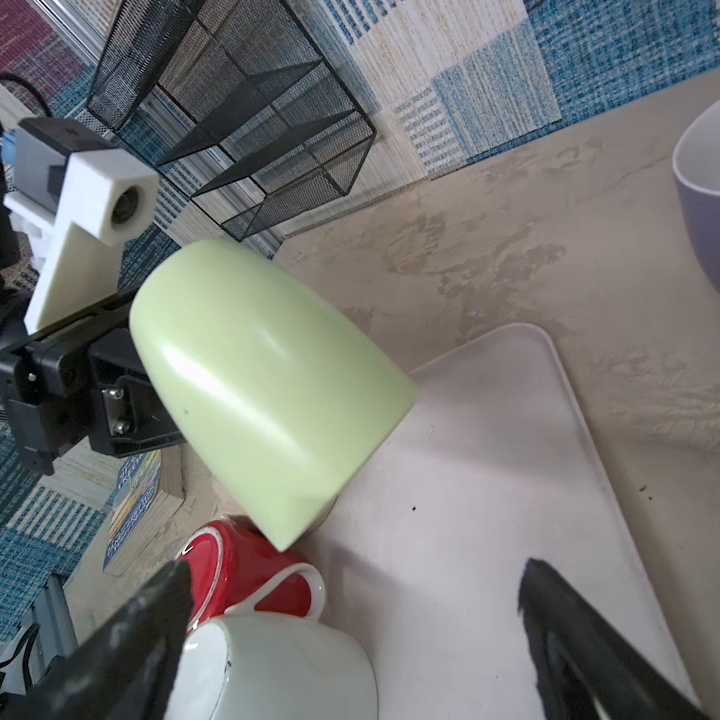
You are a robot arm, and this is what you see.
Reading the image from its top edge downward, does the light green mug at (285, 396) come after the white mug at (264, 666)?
no
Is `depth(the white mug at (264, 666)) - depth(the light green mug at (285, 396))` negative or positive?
positive
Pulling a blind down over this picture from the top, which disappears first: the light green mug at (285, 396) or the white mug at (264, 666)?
the light green mug
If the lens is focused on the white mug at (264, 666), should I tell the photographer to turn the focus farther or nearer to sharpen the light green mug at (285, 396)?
nearer
